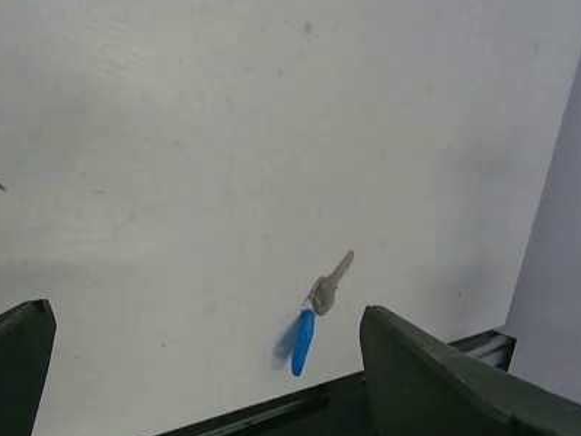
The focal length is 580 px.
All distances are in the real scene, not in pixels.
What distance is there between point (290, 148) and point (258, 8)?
0.078 metres

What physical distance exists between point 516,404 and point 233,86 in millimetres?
217

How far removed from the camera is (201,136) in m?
0.264

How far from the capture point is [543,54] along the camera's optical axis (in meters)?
0.645

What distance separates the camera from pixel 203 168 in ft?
0.885

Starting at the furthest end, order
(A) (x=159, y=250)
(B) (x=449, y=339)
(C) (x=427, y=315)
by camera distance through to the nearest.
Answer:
(B) (x=449, y=339), (C) (x=427, y=315), (A) (x=159, y=250)

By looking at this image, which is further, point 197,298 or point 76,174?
point 197,298

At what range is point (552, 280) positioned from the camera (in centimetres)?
82.7

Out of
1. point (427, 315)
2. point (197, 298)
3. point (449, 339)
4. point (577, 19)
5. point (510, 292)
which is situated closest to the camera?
point (197, 298)

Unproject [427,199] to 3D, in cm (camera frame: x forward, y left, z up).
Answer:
(49.0, -11.1, 1.5)

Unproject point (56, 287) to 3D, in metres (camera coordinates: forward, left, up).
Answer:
(0.217, 0.093, -0.028)

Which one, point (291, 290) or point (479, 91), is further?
point (479, 91)

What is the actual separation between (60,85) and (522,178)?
1.982 ft

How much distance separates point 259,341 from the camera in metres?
0.340

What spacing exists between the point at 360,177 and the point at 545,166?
0.464 meters

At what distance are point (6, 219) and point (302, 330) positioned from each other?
21.3 cm

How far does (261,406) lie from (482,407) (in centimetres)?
29.6

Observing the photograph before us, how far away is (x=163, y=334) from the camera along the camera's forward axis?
273 millimetres

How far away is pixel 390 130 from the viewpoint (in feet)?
1.348

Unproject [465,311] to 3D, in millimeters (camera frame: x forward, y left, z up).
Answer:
(644, -189, -102)

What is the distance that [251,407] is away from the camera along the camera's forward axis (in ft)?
1.153

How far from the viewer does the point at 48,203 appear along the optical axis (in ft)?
0.680
